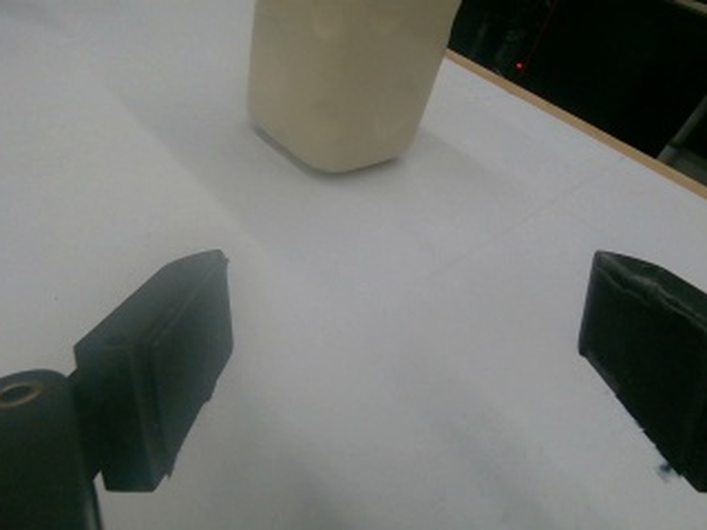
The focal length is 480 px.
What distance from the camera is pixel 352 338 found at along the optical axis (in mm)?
180

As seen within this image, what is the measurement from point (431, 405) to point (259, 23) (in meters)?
0.196

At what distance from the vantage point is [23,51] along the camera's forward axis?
11.27 inches

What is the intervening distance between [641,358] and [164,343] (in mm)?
77

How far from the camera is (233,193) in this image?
9.09 inches

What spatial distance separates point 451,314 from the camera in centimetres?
20.3

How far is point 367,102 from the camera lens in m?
0.233

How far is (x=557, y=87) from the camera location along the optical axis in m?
1.684

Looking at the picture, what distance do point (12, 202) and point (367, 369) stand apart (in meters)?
0.155

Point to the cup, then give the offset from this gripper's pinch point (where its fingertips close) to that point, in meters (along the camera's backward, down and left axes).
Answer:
(347, 76), offset (-0.107, -0.093, 0.015)

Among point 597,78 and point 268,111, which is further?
point 597,78

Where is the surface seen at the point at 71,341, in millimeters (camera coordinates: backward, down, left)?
(-154, 24, 89)

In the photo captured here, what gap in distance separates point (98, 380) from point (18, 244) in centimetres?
14.7

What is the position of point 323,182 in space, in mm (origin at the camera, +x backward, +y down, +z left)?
(-256, -44, 16)

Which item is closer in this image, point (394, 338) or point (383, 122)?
point (394, 338)

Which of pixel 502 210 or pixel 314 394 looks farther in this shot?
pixel 502 210

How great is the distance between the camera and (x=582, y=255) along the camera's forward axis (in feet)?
0.861

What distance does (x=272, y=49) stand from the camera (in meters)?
0.235
